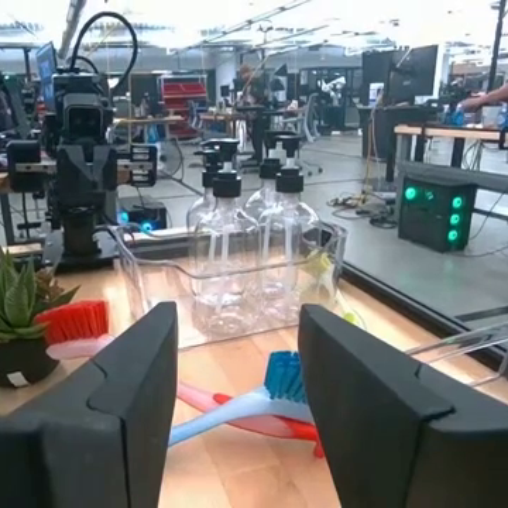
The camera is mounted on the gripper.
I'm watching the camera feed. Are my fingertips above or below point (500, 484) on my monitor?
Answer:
above
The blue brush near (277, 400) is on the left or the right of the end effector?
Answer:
right
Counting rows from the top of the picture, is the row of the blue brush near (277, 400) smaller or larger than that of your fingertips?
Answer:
larger
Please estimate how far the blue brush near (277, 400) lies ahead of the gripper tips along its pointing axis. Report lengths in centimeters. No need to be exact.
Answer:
18
